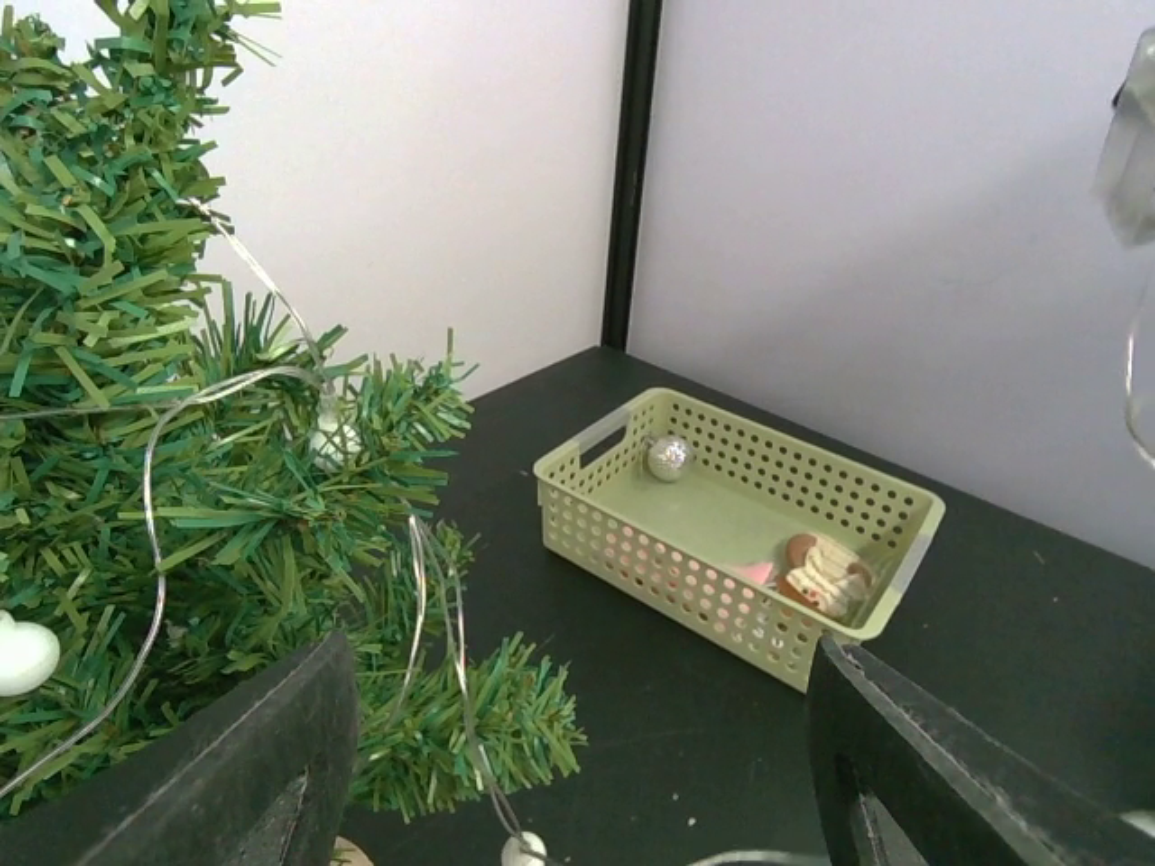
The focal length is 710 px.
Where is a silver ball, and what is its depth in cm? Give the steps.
Pixel: (668, 457)
Edge pixels: (655, 475), (678, 436)
Size in the image = √((678 − 655)² + (475 − 436)²) = 45 px
Physical size ≈ 4.6 cm
Depth = focal length × physical size / size in the image = 710 × 4.6 / 45 = 72.6 cm
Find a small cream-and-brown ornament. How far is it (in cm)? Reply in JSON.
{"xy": [825, 572], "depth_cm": 60.3}
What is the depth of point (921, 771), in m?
0.07
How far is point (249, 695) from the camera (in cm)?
7.4
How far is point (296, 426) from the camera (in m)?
0.20
